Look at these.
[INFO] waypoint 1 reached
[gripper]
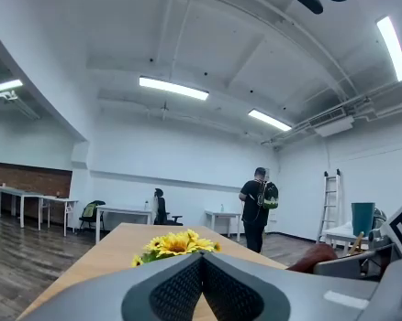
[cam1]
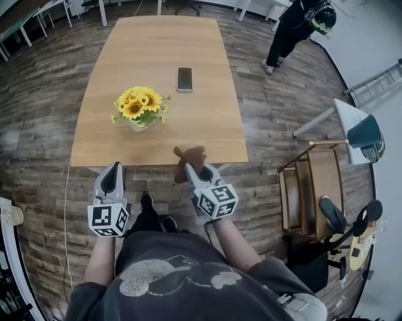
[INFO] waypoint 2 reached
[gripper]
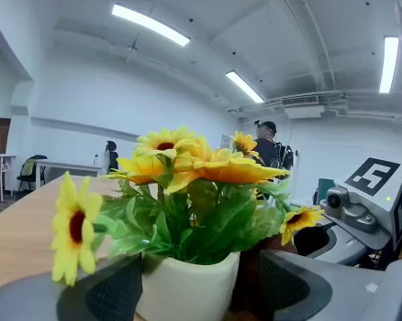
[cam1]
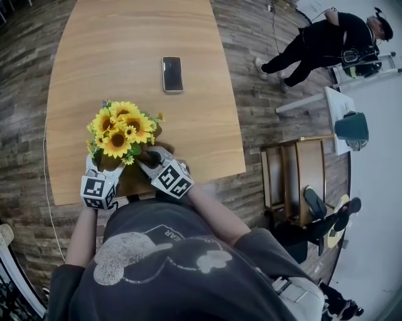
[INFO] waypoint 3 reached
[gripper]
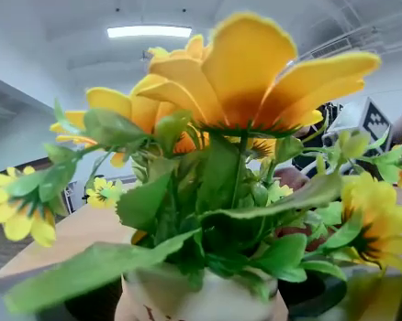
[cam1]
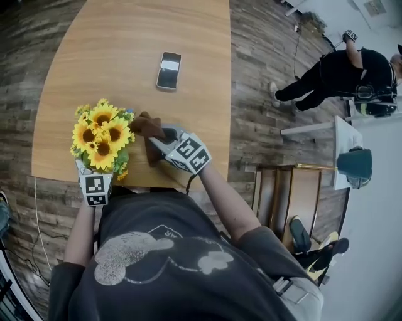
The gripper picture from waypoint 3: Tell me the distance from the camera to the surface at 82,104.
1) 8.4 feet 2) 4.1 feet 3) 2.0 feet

1)

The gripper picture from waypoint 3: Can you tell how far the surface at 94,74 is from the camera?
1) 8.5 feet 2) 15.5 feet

1)

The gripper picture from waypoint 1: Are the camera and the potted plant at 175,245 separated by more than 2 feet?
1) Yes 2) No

2)

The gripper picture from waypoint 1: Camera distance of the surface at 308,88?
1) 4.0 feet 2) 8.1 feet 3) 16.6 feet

2)

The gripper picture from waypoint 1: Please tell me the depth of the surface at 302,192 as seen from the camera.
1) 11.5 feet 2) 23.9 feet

1)

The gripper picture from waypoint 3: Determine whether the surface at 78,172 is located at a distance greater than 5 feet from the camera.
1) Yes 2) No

1)

